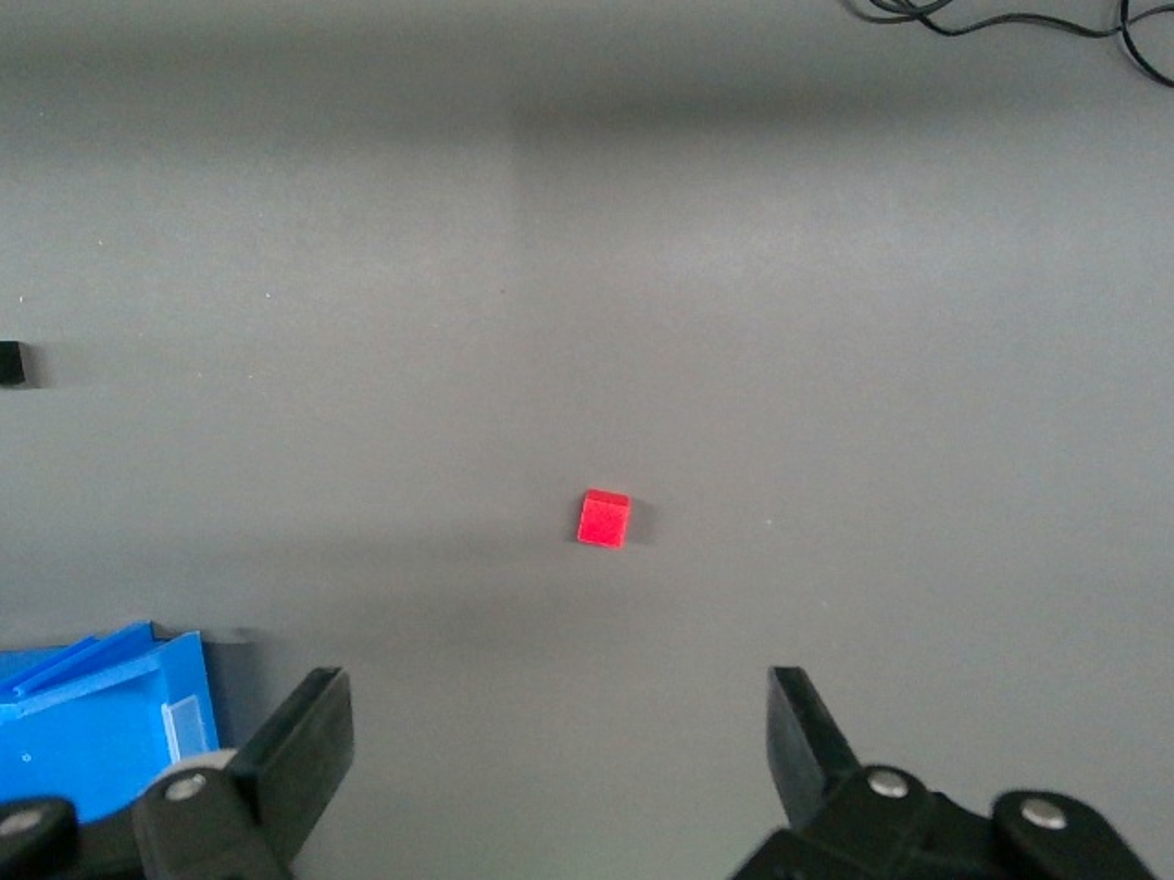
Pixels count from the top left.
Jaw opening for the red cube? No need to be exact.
37 millimeters.
